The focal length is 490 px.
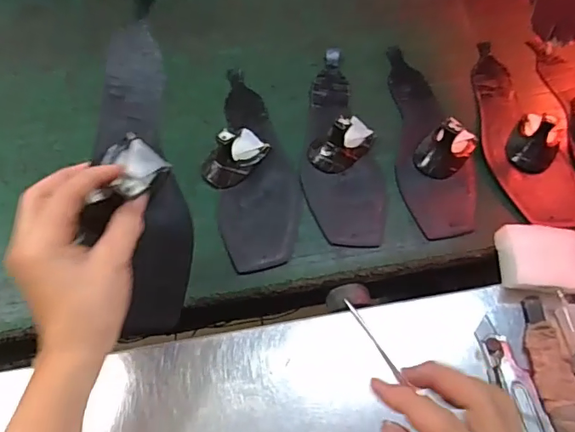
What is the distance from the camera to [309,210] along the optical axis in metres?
0.504

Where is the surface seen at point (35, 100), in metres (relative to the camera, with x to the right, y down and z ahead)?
(-0.294, -0.135, 0.573)

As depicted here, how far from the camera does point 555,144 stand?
0.549 metres

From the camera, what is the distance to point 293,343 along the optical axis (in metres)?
0.421

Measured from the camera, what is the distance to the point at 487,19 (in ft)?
2.149

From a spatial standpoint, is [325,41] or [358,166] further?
[325,41]

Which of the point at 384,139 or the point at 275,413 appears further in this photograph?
the point at 384,139

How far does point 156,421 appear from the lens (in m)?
0.390

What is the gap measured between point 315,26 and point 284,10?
5.4cm

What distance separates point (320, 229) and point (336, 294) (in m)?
0.068

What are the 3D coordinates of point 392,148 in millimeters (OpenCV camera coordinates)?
(116, -75, 542)

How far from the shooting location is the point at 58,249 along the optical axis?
1.025ft

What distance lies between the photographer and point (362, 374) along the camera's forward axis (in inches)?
15.70

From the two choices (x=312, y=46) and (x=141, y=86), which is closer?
(x=141, y=86)

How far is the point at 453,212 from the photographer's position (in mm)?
503

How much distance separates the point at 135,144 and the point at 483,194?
35.2 cm

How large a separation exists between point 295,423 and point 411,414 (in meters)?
0.141

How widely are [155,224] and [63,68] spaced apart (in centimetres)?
32.6

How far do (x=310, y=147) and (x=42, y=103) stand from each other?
0.316 m

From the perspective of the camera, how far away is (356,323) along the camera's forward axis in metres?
0.427

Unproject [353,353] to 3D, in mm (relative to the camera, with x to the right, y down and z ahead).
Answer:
(55, 115, 411)

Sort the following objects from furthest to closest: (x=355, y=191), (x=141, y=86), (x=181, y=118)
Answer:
1. (x=181, y=118)
2. (x=355, y=191)
3. (x=141, y=86)

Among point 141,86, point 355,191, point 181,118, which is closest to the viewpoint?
point 141,86
